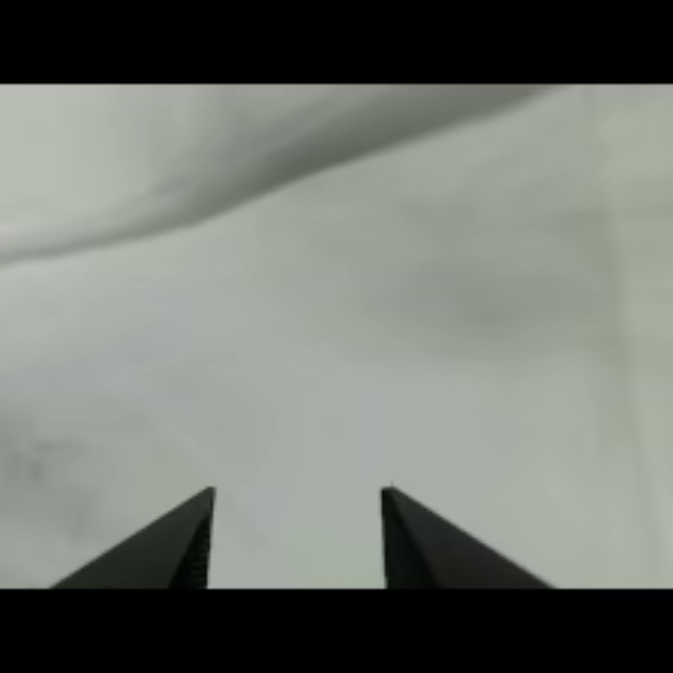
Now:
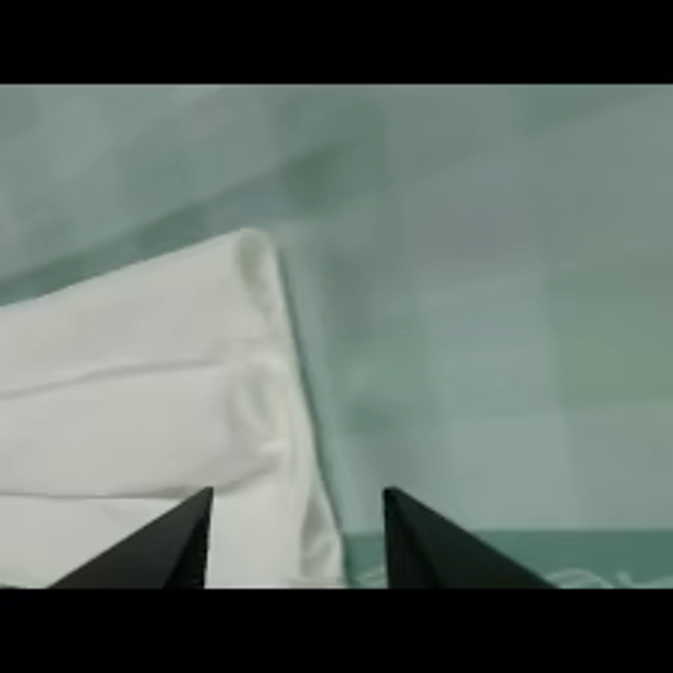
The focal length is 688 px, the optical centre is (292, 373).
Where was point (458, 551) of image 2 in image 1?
on the gripper
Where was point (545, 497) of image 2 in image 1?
out of view
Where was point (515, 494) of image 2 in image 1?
out of view
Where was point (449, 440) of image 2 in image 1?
out of view
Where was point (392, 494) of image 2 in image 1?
on the gripper
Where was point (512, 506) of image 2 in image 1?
out of view
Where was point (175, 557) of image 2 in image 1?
on the gripper
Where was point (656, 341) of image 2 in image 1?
out of view
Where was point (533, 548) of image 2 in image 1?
out of view
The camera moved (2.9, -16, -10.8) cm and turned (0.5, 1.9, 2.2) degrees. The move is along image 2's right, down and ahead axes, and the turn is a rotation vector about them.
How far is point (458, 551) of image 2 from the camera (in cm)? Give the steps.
Match in image 1: it moves with the camera, so can't triangulate
Estimated depth: about 15.0 cm
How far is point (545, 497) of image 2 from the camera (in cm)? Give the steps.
Match in image 1: out of view, so can't triangulate
Estimated depth: about 23.0 cm
